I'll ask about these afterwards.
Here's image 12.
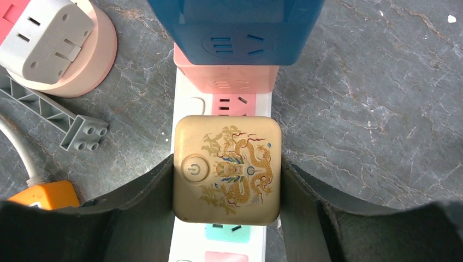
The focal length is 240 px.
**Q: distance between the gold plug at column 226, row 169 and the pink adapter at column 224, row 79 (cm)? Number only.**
6.0

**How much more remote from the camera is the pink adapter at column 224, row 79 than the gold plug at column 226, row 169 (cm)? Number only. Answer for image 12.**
3.0

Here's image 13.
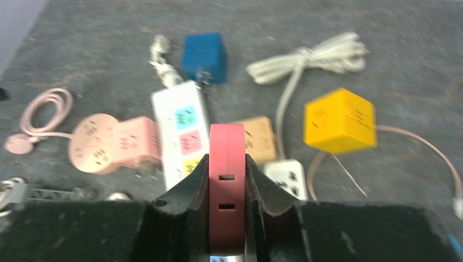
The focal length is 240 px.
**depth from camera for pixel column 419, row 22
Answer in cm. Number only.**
36.3

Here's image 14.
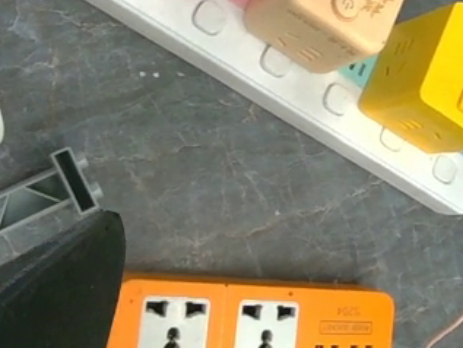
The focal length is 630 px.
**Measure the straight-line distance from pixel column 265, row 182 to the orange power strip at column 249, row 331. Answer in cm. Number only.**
8.5

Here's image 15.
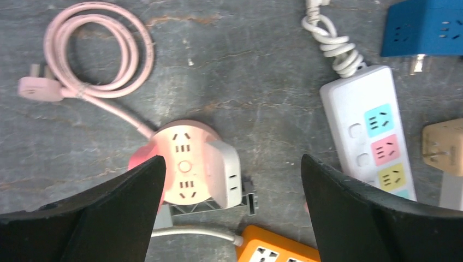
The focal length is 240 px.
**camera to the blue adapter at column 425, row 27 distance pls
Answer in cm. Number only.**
23.4

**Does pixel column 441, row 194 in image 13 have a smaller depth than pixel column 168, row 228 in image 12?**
No

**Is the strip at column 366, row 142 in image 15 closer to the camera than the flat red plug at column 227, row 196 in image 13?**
No

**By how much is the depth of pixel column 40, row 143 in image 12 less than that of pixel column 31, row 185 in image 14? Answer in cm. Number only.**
7.5

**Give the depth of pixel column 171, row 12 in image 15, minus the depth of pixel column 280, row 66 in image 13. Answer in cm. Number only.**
-9.3

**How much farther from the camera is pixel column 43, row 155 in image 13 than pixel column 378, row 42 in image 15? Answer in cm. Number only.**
14.4

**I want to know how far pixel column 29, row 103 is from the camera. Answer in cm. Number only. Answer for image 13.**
48.0

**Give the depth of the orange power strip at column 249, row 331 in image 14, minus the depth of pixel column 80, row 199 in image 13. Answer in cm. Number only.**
-5.0

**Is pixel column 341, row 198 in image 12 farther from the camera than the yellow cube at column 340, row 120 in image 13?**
No

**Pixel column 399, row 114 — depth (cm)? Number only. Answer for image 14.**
33.0

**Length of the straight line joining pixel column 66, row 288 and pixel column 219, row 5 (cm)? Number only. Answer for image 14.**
23.4

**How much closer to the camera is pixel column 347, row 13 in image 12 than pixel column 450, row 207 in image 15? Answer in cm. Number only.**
13.7

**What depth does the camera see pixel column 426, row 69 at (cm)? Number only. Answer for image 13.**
34.1

